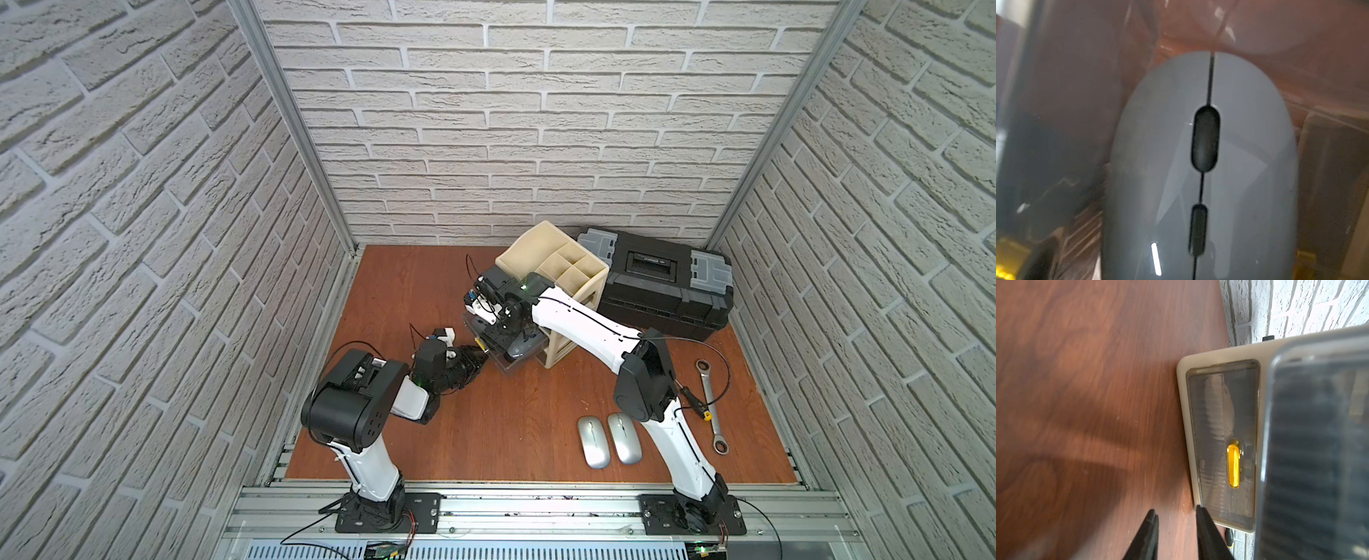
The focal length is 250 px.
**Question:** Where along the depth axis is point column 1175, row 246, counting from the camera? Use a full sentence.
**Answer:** From the lens, point column 1175, row 246 is about 0.069 m away.

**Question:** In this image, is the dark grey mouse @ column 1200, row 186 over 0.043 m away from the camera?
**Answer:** yes

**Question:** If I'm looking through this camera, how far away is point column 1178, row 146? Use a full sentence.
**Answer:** The depth at point column 1178, row 146 is 0.073 m.

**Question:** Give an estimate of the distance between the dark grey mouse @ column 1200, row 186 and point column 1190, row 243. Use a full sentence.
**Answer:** The Euclidean distance from the dark grey mouse @ column 1200, row 186 to point column 1190, row 243 measures 0.015 m.

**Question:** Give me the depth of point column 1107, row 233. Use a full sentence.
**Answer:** The distance from the camera to point column 1107, row 233 is 0.079 m.

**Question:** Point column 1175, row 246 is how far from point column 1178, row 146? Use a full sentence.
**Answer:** Measured point to point, point column 1178, row 146 and point column 1175, row 246 are 0.026 m apart.

